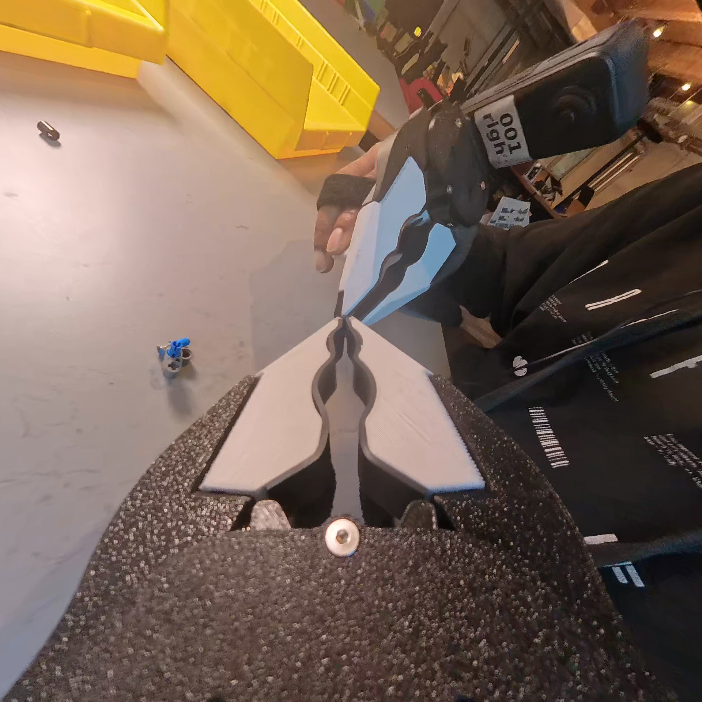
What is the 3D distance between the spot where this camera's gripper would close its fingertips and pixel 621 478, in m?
0.18

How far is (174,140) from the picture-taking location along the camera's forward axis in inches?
10.52

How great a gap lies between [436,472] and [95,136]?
31.9 cm

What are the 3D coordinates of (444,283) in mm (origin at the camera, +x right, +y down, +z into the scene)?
(128, -92, 401)

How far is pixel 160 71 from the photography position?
313 millimetres

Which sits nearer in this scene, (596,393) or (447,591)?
(447,591)

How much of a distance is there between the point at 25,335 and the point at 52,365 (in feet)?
0.06

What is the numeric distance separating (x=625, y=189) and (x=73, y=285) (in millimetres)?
5805

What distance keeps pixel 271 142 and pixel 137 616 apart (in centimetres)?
41.8

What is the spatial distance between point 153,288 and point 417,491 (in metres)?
0.19

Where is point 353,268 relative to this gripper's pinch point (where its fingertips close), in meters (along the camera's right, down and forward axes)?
(0.001, -0.029, 0.003)

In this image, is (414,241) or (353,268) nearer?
(353,268)

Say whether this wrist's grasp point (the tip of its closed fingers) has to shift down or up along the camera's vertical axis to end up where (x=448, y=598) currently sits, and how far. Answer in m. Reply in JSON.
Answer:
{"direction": "down", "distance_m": 0.052}

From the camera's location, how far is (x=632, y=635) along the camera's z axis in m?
0.14

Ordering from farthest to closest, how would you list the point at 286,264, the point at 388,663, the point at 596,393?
the point at 286,264 > the point at 596,393 > the point at 388,663

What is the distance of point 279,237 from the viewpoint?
0.28 m

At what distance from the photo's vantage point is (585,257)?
0.30 metres

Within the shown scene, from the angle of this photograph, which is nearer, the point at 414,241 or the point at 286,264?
the point at 414,241

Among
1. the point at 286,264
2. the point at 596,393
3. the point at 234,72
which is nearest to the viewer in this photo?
the point at 596,393

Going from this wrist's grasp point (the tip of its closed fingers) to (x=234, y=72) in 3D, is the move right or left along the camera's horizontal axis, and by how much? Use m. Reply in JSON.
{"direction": "left", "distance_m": 0.124}

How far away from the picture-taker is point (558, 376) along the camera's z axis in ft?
0.74

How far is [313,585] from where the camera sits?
0.151 feet

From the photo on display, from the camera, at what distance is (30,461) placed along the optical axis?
11.6cm

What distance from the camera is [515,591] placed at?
0.150 ft

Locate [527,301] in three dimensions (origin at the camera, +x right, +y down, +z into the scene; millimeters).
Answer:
(208, -58, 347)

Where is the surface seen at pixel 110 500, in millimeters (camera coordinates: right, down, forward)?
(-100, 62, 123)
